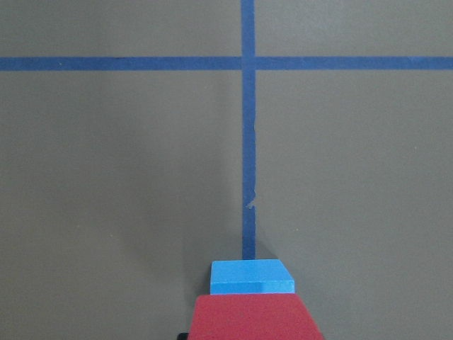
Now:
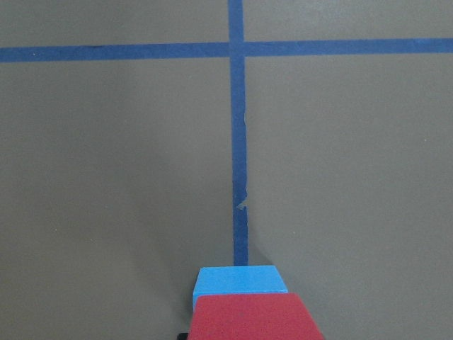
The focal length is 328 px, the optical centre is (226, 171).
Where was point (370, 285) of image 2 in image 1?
[365, 278]
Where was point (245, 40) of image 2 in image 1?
[256, 54]
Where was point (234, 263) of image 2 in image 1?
[243, 257]
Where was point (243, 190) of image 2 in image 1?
[252, 191]
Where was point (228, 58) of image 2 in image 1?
[240, 71]
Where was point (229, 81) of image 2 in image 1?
[241, 91]
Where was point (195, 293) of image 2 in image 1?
[212, 282]
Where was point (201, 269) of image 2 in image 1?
[211, 263]
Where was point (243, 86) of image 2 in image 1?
[254, 96]
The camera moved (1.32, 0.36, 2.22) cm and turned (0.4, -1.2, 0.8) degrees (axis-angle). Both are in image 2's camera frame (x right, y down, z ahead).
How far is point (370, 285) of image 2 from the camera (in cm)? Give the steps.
In image 1: (365, 278)
Lens distortion: small
With the camera's turn undone = (365, 278) rotated by (-0.4, 1.2, -0.8) degrees = (375, 280)
Shift in x = 375 - 370 = 5 px, too small to triangulate
Depth ≈ 22.2 cm
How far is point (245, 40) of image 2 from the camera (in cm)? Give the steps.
In image 1: (256, 54)
Lens distortion: small
With the camera's turn undone = (256, 54) rotated by (-0.4, 1.2, -0.8) degrees = (261, 56)
Shift in x = 261 - 245 = 16 px
Pixels from centre = 261 - 226 = 35 px
Depth = (focal length · move right - pixels from centre · move ahead) / shift = (328 · 1.32 - 35 · 2.22) / 16 = (432.96 - 77.7) / 16 = 355.26 / 16 = 22.2 cm
